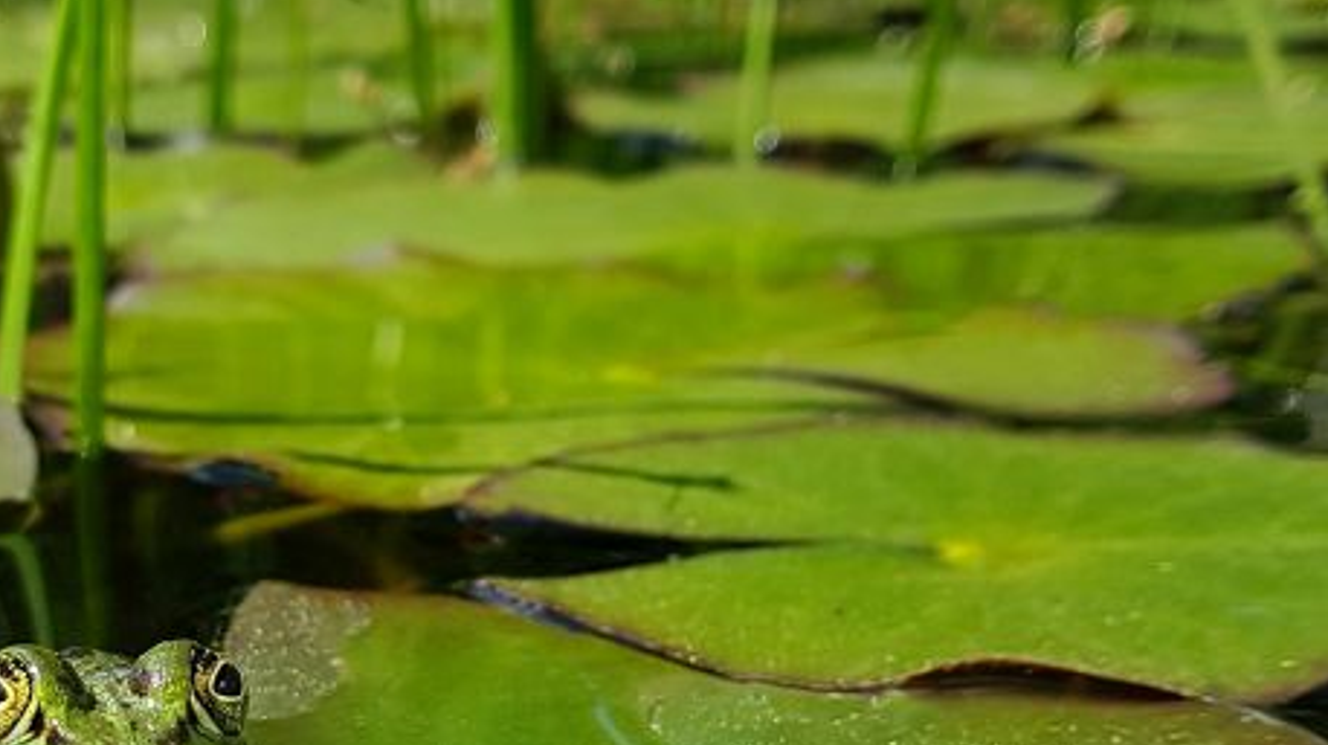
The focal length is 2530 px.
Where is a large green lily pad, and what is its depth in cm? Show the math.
Position in the image: (563, 363)
Endpoints: (39, 381), (1196, 355)
Size in pixels = sqrt((1196 - 39)^2 + (381 - 355)^2) = 1157 px
Real size: about 15.4 cm
Distance from the camera = focal length * real size / size in pixels = 2530 * 15.4 / 1157 = 33.7 cm
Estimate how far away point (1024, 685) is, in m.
0.235
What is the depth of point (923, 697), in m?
0.233
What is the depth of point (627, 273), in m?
0.381
